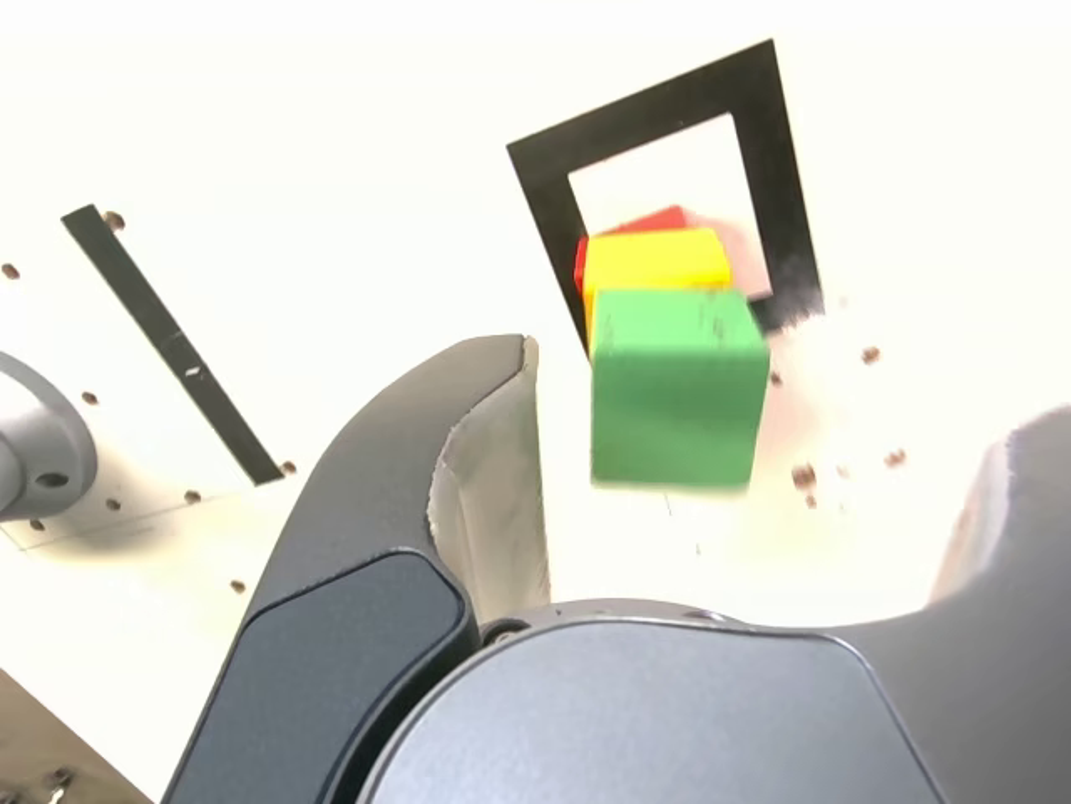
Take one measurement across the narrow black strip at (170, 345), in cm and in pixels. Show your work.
Actual size ≈ 14.8 cm
Opposite edges: (76, 212), (267, 481)
Size in pixels = √((267 − 76)² + (481 − 212)²) = 330 px
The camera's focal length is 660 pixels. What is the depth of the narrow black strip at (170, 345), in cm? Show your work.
Depth = focal length × actual size / size in pixels = 660 × 14.8 / 330 = 29.6 cm
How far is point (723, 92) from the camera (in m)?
0.22
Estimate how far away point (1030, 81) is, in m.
0.21
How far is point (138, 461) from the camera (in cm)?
34.1
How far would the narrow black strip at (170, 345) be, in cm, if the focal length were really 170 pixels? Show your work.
Depth = focal length × actual size / size in pixels = 170 × 14.8 / 330 = 7.6 cm
